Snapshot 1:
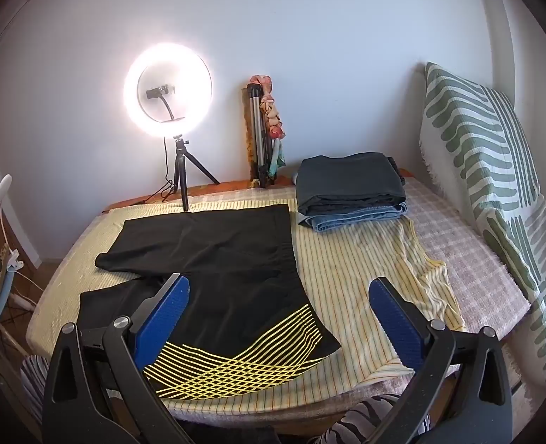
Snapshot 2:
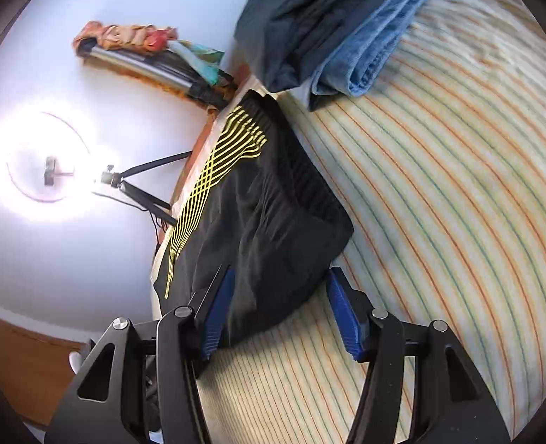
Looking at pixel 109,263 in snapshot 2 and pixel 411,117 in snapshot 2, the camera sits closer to pixel 411,117 in snapshot 2.
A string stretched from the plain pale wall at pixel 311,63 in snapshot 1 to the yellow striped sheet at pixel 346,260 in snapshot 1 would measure 51.2 cm.
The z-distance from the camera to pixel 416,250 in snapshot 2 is 8.1 cm.
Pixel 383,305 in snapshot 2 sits 8.9 cm from the camera.
